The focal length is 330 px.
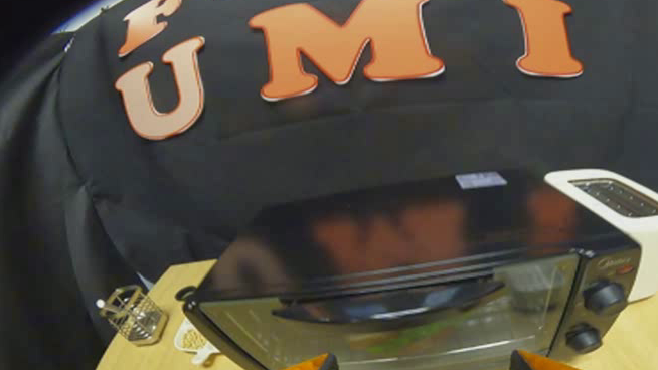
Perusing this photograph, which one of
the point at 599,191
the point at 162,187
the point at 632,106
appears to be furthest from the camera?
the point at 162,187

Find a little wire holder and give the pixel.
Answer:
(132,315)

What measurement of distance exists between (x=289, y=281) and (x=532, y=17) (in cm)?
66.2

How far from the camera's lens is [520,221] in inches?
9.87

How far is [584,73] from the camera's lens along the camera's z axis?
0.494m

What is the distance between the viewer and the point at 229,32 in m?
0.601

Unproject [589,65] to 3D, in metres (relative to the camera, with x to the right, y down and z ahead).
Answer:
(0.491, -0.325, 0.485)

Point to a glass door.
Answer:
[415,301]

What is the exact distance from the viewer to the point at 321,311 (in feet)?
0.715

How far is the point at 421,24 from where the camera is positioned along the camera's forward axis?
530 millimetres

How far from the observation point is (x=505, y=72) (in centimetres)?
53.5

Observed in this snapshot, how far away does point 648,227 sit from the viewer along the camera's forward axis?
22.6cm

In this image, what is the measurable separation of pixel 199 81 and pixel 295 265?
57.9 cm

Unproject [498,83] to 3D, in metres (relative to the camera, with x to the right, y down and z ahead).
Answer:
(0.300, -0.238, 0.546)

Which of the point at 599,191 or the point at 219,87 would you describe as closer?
the point at 599,191

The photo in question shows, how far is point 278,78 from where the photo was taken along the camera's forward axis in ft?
2.042

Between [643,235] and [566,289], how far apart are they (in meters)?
0.160

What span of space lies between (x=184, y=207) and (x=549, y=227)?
79.4 centimetres

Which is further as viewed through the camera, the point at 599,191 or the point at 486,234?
the point at 599,191

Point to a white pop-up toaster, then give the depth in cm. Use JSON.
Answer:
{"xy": [626, 218], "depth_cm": 24.9}
